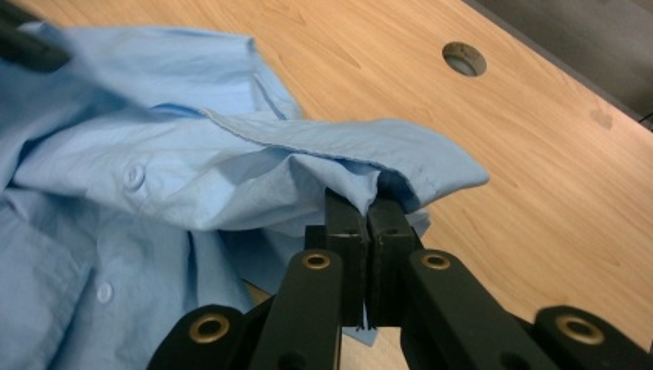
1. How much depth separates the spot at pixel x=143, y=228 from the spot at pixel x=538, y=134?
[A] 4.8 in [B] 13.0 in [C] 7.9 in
A
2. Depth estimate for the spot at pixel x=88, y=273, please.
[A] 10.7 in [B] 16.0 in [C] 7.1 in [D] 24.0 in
C
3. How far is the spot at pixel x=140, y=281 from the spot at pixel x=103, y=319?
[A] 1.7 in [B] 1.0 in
B
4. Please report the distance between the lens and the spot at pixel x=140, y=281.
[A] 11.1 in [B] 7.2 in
B
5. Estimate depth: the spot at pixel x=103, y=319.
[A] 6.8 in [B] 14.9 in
A
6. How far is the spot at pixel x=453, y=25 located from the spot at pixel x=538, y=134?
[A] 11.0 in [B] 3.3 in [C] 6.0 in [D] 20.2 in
C
